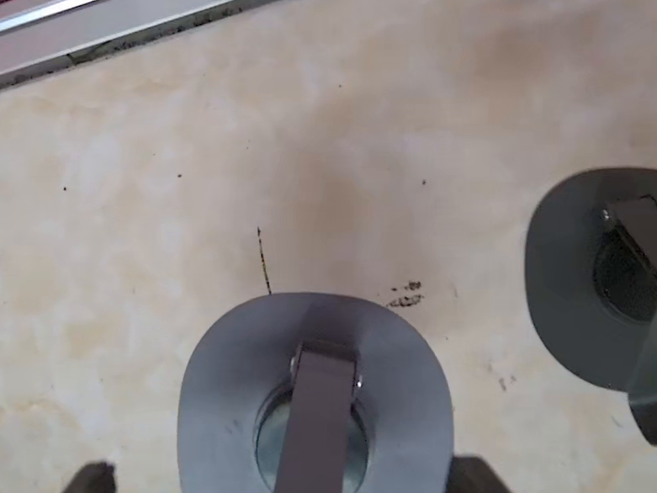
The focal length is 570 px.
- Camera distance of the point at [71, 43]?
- 28.3 cm
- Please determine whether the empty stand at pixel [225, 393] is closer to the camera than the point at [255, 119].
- yes
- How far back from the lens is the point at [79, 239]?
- 26.1 cm
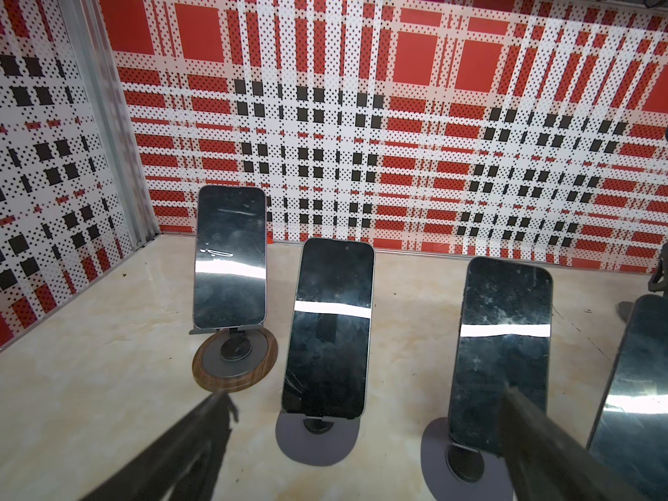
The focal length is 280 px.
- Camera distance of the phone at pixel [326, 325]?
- 25.3 cm
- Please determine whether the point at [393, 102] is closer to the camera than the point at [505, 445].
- no
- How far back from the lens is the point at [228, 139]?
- 57.1 cm
